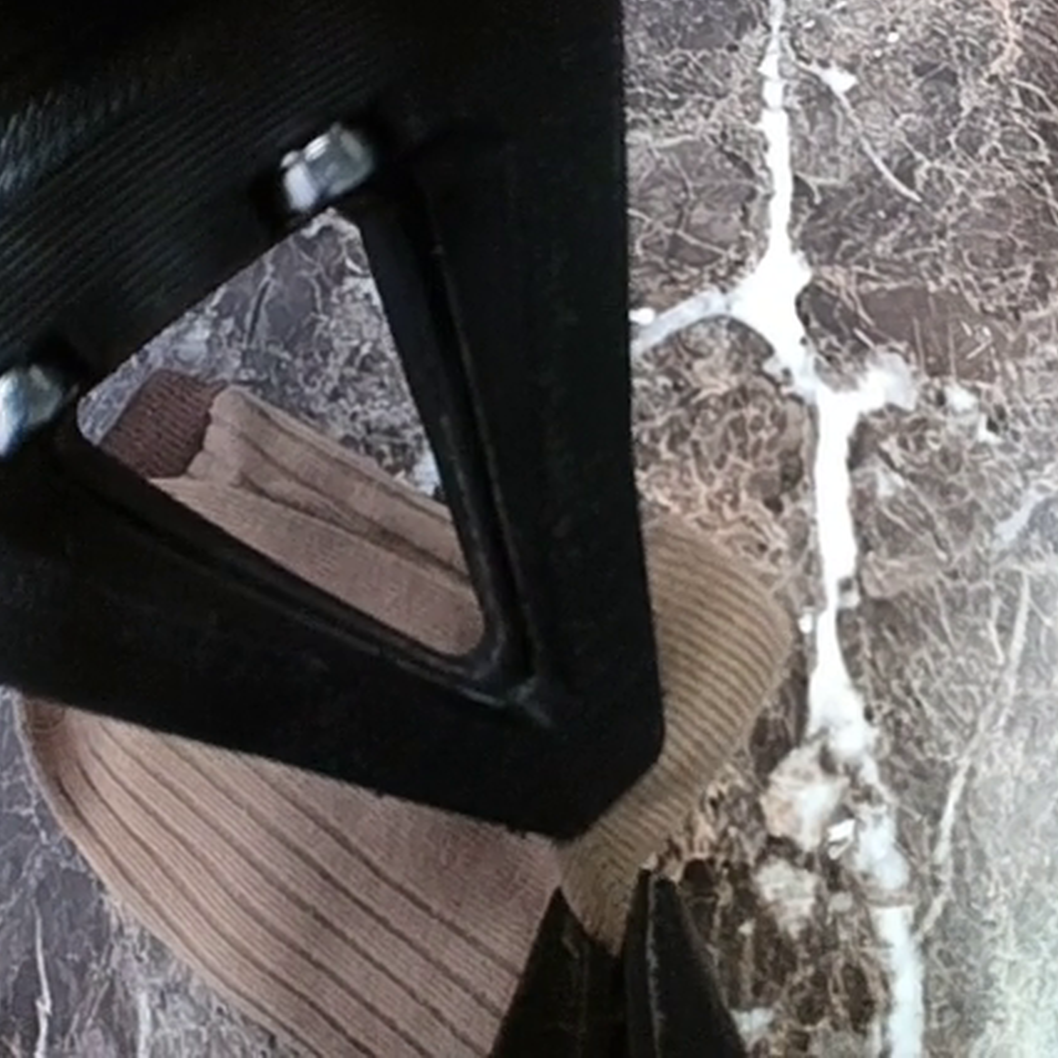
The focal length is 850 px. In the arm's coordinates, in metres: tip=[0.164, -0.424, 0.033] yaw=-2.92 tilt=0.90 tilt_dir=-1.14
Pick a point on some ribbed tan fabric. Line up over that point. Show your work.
Ribbed tan fabric: pixel (361, 920)
Spot straight below the gripper: (660, 898)
Gap right in the image: about -0.047 m
Gap up in the image: about -0.006 m
Image right, in the arm's axes = (cos(yaw), sin(yaw)) = (cos(-2.92), sin(-2.92)) = (-0.976, -0.220)
Image up, in the arm's axes = (-sin(yaw), cos(yaw)) = (0.220, -0.976)
Move = gap right * image right + gap up * image up = -0.047 * (-0.976, -0.220) + (-0.006) * (0.220, -0.976) = (0.045, 0.016) m
Goal = tip + move = (0.164, -0.424) + (0.045, 0.016) = (0.209, -0.408) m
Length of the move = sqrt(0.045^2 + 0.016^2) = 0.048 m
Lined up to begin with (within 0.02 m)? 0.048 >= 0.02, so no
